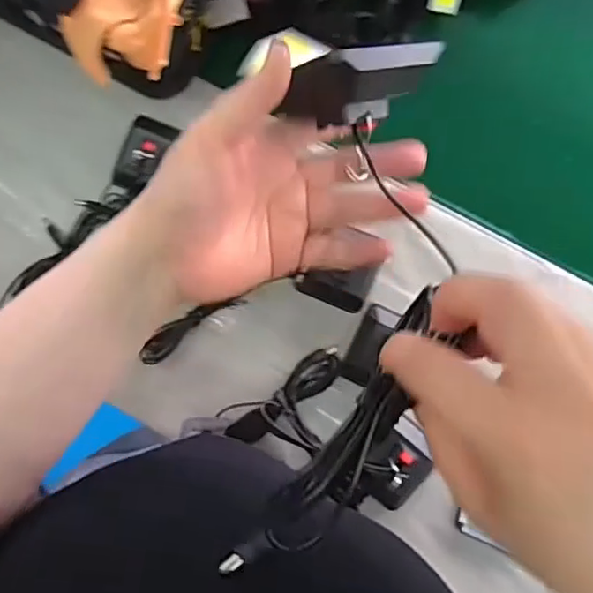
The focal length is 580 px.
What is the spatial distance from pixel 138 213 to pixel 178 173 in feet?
0.097

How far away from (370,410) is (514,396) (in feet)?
0.218

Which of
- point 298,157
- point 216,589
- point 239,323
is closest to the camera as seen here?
point 216,589

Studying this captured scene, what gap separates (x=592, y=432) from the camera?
20.1cm

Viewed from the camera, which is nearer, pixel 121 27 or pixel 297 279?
pixel 121 27

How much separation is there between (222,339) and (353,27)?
0.356 metres

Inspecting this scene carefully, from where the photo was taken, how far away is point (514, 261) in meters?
0.607

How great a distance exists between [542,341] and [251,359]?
16.16 inches

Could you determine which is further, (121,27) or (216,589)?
(121,27)

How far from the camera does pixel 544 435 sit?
0.666 feet

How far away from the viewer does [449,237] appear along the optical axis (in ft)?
2.005

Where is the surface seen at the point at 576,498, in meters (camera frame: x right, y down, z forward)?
(0.085, 0.061, 0.203)

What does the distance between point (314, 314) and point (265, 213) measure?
1.004 feet

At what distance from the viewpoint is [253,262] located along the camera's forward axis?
0.948 ft

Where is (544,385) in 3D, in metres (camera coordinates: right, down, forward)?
(0.077, 0.027, 0.204)

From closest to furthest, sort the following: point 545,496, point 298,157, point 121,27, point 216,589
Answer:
point 545,496, point 216,589, point 298,157, point 121,27

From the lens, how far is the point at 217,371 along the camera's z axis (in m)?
0.587

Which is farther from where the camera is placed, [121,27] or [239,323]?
[239,323]

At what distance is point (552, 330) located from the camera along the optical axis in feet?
0.671

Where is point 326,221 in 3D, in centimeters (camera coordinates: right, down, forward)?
(1.3, -3.9, 30.0)

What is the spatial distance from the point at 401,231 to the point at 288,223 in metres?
0.321

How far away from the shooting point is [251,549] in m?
0.262

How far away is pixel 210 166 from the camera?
0.246 m
